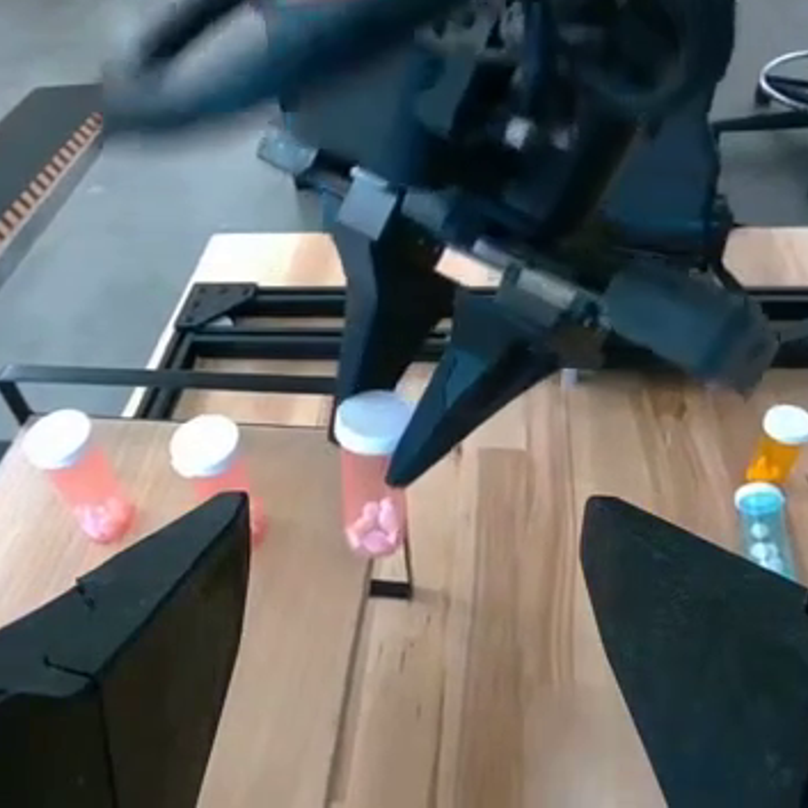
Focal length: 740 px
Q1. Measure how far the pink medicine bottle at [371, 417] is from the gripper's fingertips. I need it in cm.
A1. 14.4 cm

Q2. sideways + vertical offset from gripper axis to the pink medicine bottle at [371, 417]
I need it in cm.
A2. 0.8 cm left; 3.6 cm down

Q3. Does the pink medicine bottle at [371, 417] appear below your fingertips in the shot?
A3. no

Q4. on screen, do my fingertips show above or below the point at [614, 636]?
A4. above

